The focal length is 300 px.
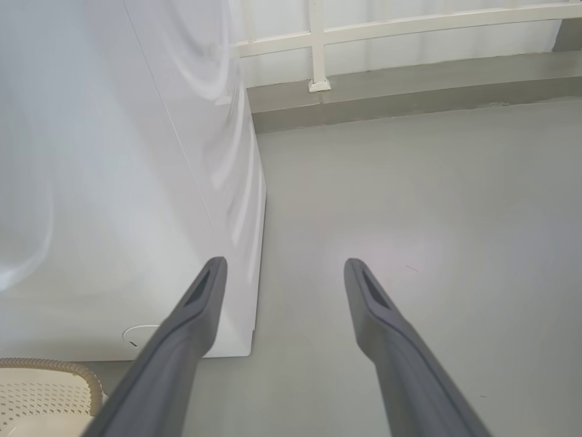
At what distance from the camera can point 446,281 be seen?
1.619 ft

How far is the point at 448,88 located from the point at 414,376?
993mm

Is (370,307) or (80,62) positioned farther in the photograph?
(80,62)

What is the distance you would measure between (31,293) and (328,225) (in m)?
0.487

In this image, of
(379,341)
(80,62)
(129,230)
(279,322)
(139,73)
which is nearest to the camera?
(379,341)

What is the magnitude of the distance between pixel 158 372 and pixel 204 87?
1.050 ft

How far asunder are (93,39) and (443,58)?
1.113m

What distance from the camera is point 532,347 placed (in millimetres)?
400

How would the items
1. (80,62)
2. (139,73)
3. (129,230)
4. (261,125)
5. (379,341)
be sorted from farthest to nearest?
(261,125)
(129,230)
(139,73)
(80,62)
(379,341)

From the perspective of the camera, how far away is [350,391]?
1.263 ft

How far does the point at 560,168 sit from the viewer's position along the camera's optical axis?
665 mm

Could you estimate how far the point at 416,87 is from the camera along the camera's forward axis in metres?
0.886

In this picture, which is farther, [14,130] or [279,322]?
[279,322]

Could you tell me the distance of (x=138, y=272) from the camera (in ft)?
0.903

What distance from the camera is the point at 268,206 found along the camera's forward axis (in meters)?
0.685

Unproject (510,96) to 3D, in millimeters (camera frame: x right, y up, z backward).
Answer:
(638, 355, -875)

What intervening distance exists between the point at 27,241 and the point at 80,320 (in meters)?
0.118

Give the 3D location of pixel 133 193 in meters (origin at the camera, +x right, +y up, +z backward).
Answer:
(-0.115, 0.018, -0.211)

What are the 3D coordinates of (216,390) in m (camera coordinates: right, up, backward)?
(-0.102, -0.238, -0.404)

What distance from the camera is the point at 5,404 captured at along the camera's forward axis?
0.355 meters

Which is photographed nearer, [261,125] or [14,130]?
[14,130]

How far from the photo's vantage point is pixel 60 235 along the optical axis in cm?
24.0

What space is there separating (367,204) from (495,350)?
13.59 inches
